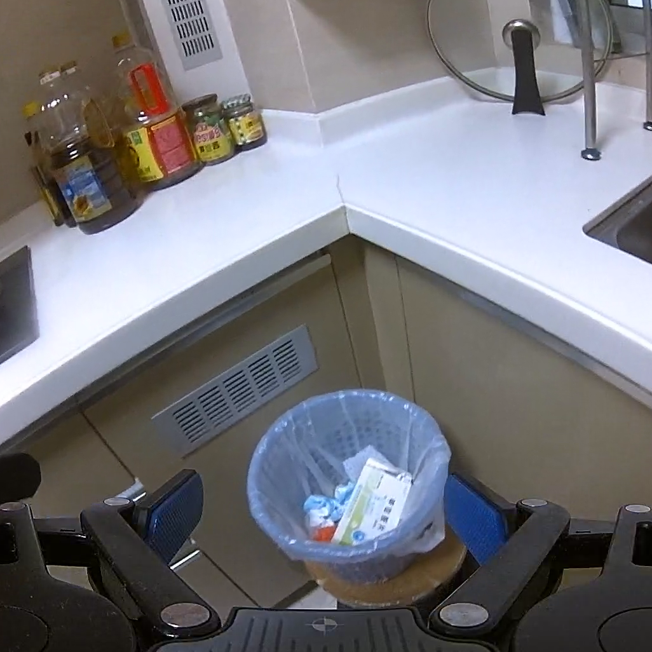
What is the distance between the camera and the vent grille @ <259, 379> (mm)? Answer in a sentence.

The vent grille @ <259, 379> is at a depth of 614 mm.

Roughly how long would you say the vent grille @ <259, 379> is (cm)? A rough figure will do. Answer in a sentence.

End to end, the vent grille @ <259, 379> spans about 23 cm.

